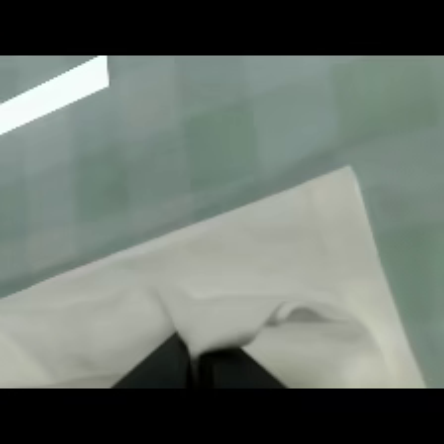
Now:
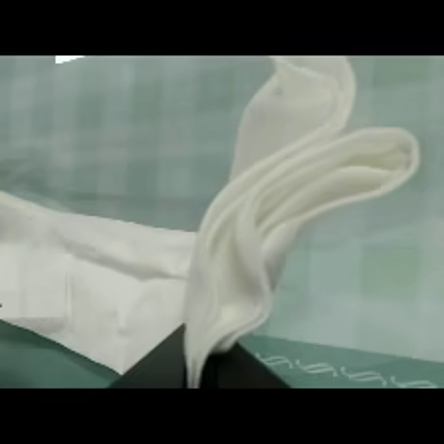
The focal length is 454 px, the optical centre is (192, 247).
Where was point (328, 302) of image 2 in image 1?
out of view
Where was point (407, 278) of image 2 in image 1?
out of view
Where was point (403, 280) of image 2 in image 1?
out of view
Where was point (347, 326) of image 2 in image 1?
out of view
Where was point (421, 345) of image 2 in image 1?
out of view
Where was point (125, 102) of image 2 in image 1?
out of view
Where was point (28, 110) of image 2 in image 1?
out of view
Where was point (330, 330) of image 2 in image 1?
out of view
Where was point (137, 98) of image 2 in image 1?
out of view
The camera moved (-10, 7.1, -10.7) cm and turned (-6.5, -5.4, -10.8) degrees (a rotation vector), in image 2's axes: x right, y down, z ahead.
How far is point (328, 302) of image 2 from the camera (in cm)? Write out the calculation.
Same point in image 1: out of view, so can't triangulate
Estimated depth ≈ 34.0 cm
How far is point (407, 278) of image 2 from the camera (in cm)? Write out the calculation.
Same point in image 1: out of view, so can't triangulate
Estimated depth ≈ 31.1 cm
